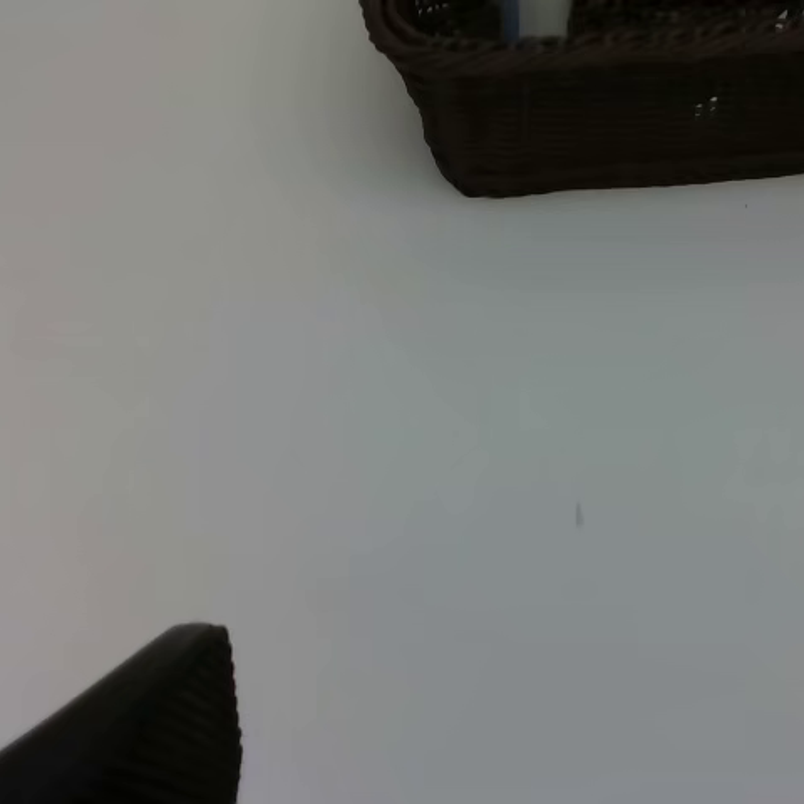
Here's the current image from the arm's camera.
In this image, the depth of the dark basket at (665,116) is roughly 50 cm.
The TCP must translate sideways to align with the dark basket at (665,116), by 6 cm to the right.
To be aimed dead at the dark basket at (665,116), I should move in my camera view up.
